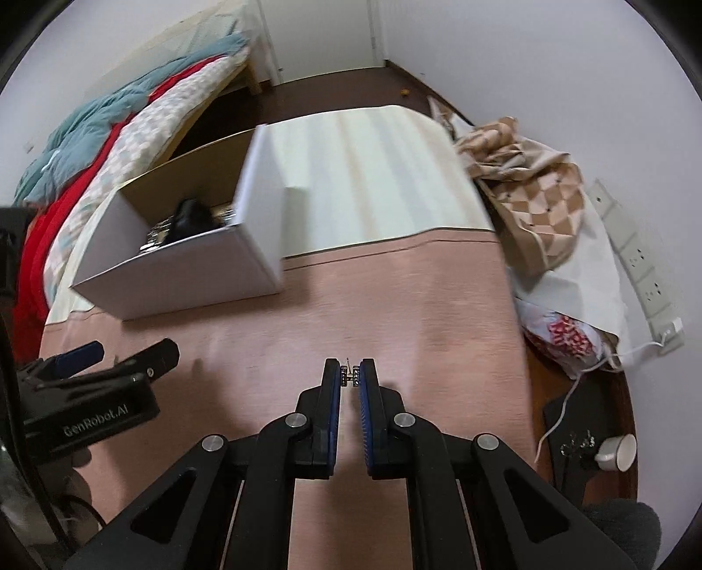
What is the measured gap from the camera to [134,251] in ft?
0.707

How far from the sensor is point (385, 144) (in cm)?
25.2

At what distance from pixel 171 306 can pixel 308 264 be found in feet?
0.384

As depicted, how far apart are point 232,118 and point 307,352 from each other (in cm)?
192.6

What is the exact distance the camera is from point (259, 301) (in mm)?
184

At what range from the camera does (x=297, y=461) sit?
0.215 feet

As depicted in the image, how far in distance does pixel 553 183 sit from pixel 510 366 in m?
0.577

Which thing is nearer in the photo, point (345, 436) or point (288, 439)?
point (288, 439)

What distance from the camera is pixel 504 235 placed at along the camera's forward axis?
54.4 cm

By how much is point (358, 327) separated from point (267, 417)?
79 millimetres

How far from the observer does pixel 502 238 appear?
22.07 inches

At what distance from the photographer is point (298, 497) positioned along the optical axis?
0.397 feet

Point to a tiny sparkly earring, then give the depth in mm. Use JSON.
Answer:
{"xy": [351, 376], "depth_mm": 129}

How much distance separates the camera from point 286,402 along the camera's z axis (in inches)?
5.88

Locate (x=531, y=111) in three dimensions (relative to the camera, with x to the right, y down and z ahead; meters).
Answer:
(0.569, -0.582, 0.547)

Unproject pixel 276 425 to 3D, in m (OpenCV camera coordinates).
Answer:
(-0.023, 0.040, 0.075)

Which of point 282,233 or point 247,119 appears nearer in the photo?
point 282,233

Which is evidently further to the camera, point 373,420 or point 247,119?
point 247,119
